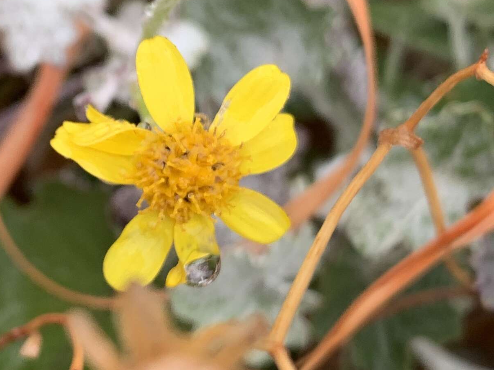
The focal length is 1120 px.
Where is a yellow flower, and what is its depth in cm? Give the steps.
Location: (187, 164)
Edges: (106, 279), (260, 66)
Span in pixels = √((260 - 106)² + (279 - 66)²) = 263 px
Actual span ≈ 2.4 cm
Distance from the camera = focal length · actual span / span in pixels = 1120 · 2.4 / 263 = 10.2 cm
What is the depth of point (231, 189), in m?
0.10
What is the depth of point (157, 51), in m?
0.10
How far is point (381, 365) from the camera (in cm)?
13.5
